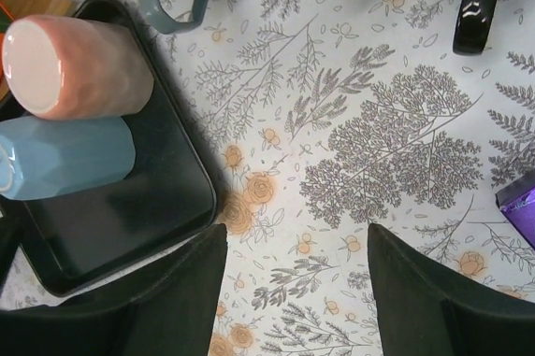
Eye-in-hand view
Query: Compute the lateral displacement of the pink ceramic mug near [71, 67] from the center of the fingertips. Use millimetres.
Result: Should be 176 mm left.
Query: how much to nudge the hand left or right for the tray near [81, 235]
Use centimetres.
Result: That's 27.6 cm left.
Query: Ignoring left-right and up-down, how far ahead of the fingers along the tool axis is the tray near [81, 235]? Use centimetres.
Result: Approximately 16.4 cm.
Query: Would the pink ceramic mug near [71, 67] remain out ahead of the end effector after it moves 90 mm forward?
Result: Yes
